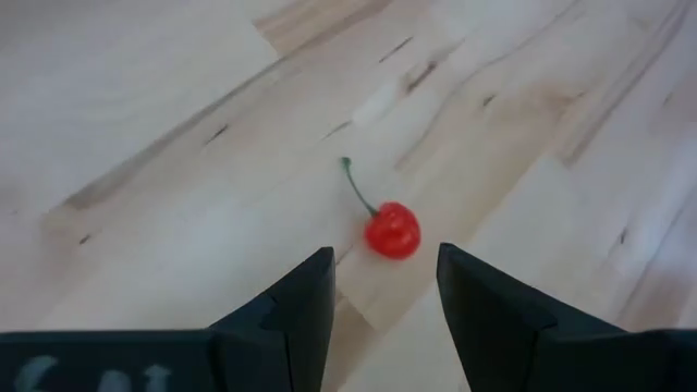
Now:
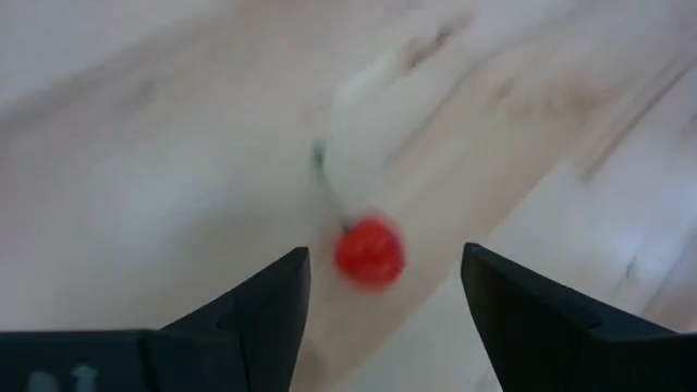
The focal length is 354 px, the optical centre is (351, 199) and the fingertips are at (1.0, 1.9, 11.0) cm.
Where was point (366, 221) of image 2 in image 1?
[386, 204]
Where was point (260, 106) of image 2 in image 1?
[298, 132]
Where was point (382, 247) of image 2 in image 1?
[397, 223]
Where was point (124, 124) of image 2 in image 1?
[210, 154]
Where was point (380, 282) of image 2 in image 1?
[399, 251]
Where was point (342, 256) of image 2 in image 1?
[368, 232]
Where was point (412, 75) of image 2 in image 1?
[410, 96]
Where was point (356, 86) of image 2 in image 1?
[368, 110]
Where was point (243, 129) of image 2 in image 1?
[287, 150]
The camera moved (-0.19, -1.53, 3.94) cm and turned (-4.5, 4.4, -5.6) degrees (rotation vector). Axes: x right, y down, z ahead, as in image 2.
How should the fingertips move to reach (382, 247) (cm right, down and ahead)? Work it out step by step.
Same point in image 1: (397, 223)
Lens distortion: small
Corrected for the turn = (397, 223) rotated by (4.5, -4.4, 5.6) degrees = (368, 198)
Disparity in y = 198 - 247 = -49 px
Pixels from centre = 198 - 199 = -1 px
Depth = (focal length * move down - pixels from centre * move ahead) / disparity = (354 * (-1.53) - (-1) * 3.94) / (-49) = (-541.62 - (-3.94)) / (-49) = -537.68 / (-49) = 11.0 cm
Right of the camera = (x - centre x) * depth / focal length = (382 - 351) * 11.0 / 354 = 1.0 cm
Down from the camera = (y - centre y) * depth / focal length = (247 - 199) * 11.0 / 354 = 1.5 cm
Offset = (right, down, depth) - fingertips = (1.0, 1.5, 11.0) - (1.0, 1.9, 11.0) = (0.0, -0.4, 0.0) cm
Between the fingers? yes
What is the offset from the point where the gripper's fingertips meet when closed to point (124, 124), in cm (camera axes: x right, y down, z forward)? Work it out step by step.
Same point in image 1: (210, 154)
Lens distortion: small
Corrected for the turn = (210, 154) rotated by (4.5, -4.4, 5.6) degrees = (182, 108)
Disparity in x = 182 - 124 = 58 px
Pixels from centre = 182 - 351 = -169 px
Depth = (focal length * move right - pixels from centre * move ahead) / disparity = (354 * (-0.19) - (-169) * 3.94) / 58 = (-67.26 - (-665.86)) / 58 = 598.6 / 58 = 10.3 cm
Right of the camera = (x - centre x) * depth / focal length = (124 - 351) * 10.3 / 354 = -6.6 cm
Down from the camera = (y - centre y) * depth / focal length = (124 - 199) * 10.3 / 354 = -2.2 cm
Offset = (right, down, depth) - fingertips = (-6.6, -2.2, 10.3) - (1.0, 1.9, 11.0) = (-7.6, -4.1, -0.7) cm
Between the fingers? no
